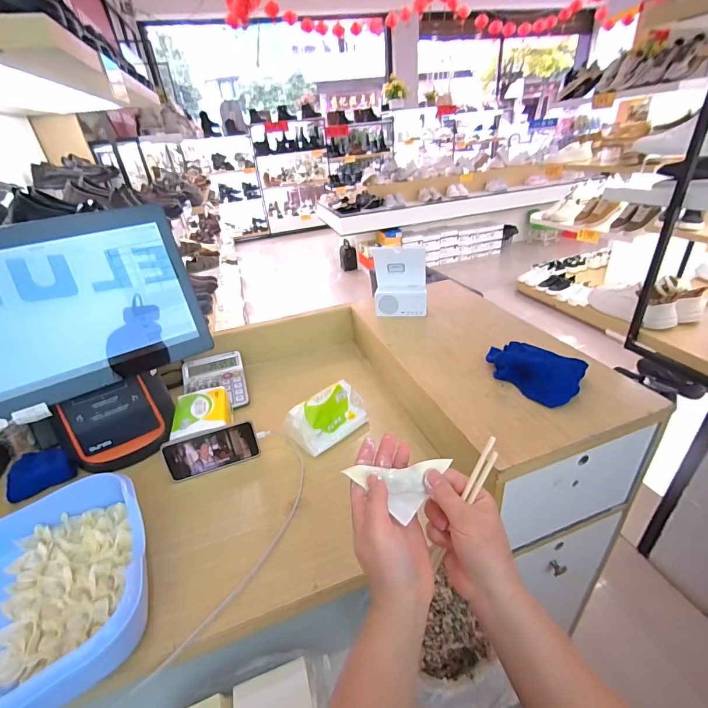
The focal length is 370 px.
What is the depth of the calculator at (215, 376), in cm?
81.5
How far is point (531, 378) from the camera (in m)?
0.565
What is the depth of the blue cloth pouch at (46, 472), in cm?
64.4
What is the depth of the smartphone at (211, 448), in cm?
62.7
